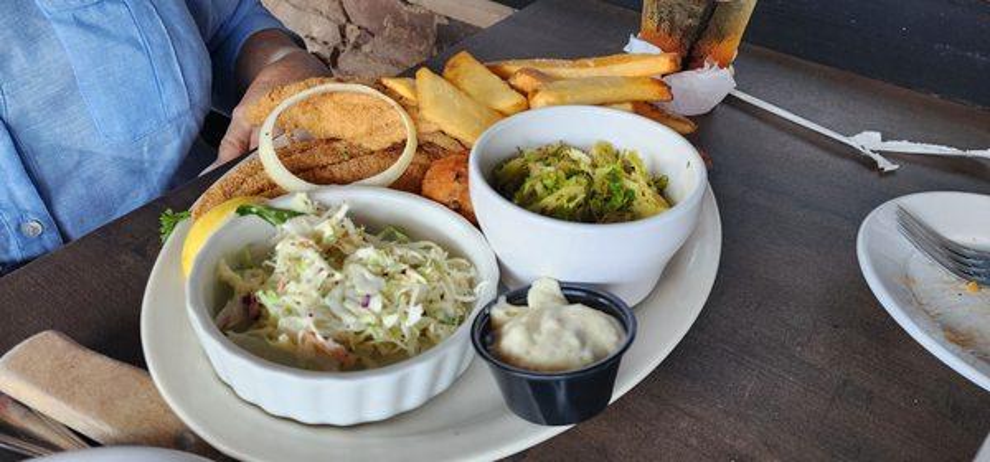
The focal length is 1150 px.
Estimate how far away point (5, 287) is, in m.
0.514
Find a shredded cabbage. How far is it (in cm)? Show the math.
Pixel: (342, 294)
Edge pixels: (220, 311), (474, 291)
Span in the image = √((474 - 220)² + (311 - 291)²) = 255 px
Actual span ≈ 10.5 cm
Depth = focal length · actual span / span in the image = 1150 · 10.5 / 255 = 47.4 cm
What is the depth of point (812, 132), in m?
0.670
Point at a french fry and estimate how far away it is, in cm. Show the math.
Pixel: (594, 66)
Edge pixels: (489, 68), (678, 65)
Span in the image = √((678 - 489)² + (68 - 65)²) = 189 px
Actual span ≈ 10.1 cm
Depth = focal length · actual span / span in the image = 1150 · 10.1 / 189 = 61.5 cm
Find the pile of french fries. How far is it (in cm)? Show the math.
Pixel: (537, 88)
Edge pixels: (385, 84), (678, 68)
Span in the image = √((678 - 385)² + (84 - 68)²) = 293 px
Actual span ≈ 15.1 cm
Depth = focal length · actual span / span in the image = 1150 · 15.1 / 293 = 59.3 cm
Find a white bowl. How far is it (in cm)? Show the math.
Pixel: (345, 385)
Edge pixels: (210, 358), (497, 269)
Span in the image = √((497 - 210)² + (358 - 269)²) = 300 px
Actual span ≈ 11.6 cm
Depth = focal length · actual span / span in the image = 1150 · 11.6 / 300 = 44.5 cm
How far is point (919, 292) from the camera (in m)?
0.535
